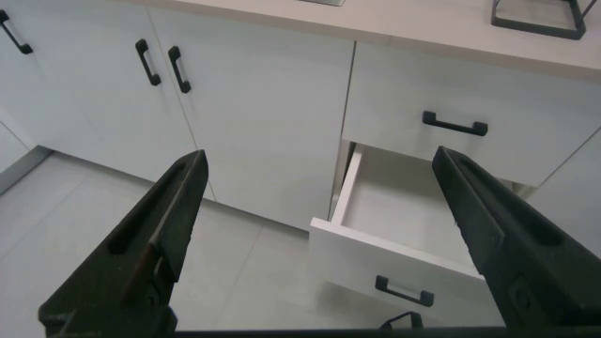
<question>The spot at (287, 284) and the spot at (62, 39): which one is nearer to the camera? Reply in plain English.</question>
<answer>Of the spot at (287, 284) and the spot at (62, 39), nearest the camera position is the spot at (62, 39).</answer>
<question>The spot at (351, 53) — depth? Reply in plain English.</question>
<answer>The picture puts the spot at (351, 53) at a depth of 19.4 inches.</answer>
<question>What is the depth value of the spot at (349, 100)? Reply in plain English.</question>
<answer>The picture puts the spot at (349, 100) at a depth of 22.2 inches.</answer>
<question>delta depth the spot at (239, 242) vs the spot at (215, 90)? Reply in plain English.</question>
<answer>The camera's distance to the spot at (239, 242) is greater than its distance to the spot at (215, 90) by 16.4 inches.</answer>
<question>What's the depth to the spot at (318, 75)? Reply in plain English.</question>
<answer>From the viewpoint of this photo, the spot at (318, 75) is 21.4 inches away.</answer>
